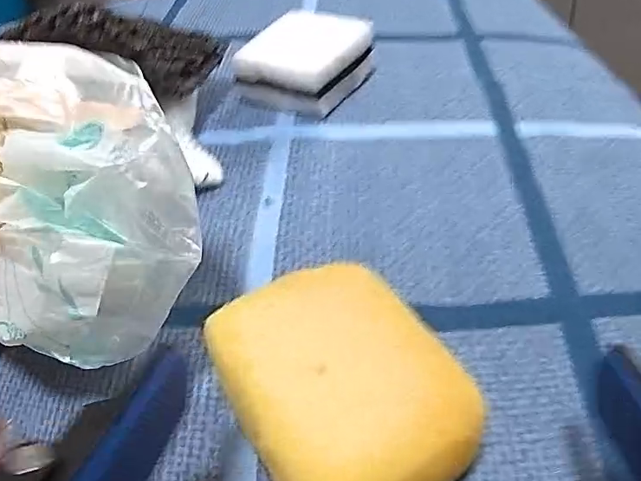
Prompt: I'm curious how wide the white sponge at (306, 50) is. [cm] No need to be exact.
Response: 7cm

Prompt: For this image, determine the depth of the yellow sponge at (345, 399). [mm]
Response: Looks like 121mm.

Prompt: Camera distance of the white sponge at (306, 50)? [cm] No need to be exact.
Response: About 26cm.

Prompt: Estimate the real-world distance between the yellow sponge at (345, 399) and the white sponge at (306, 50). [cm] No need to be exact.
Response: It comes to 19cm.

